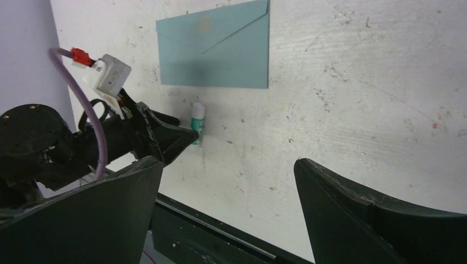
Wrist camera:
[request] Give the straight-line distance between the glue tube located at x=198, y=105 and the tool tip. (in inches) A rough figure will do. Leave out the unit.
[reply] 10
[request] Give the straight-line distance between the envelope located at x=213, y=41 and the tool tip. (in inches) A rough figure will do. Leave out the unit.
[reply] 10
